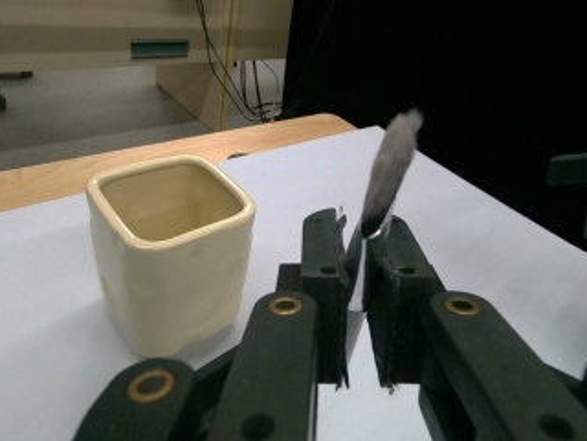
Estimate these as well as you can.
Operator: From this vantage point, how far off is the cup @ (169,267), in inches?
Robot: 8.3
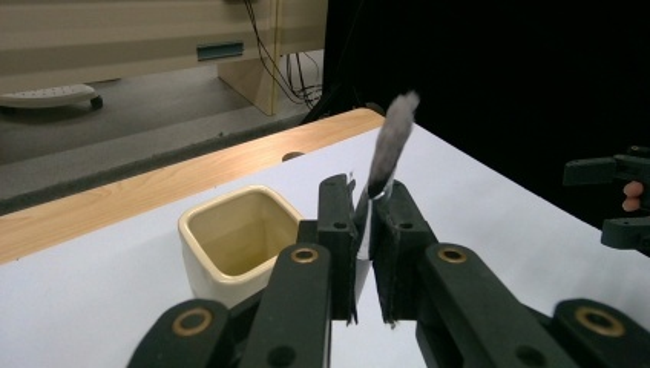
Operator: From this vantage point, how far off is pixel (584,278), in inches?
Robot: 15.4
